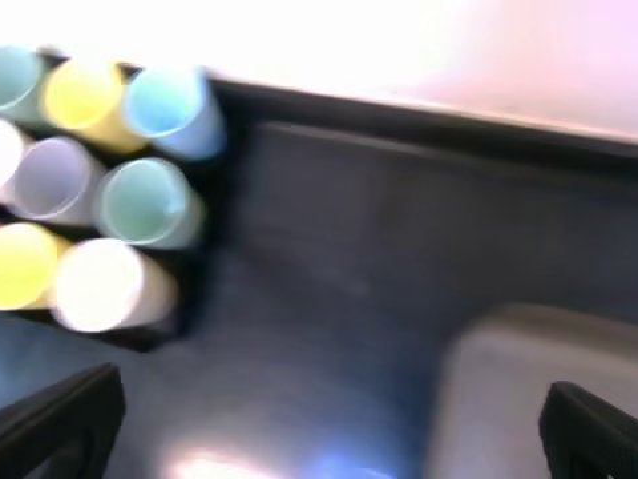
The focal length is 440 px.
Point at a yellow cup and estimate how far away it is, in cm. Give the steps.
Location: (21, 250)
Opposite edges: (4, 309), (31, 224)
Span in the image = √((31 - 4)² + (309 - 224)²) = 89 px
Physical span ≈ 6.9 cm
Depth = focal length × physical span / span in the image = 440 × 6.9 / 89 = 34.1 cm
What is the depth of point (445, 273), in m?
0.40
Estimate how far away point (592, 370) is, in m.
0.37
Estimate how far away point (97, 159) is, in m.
0.41
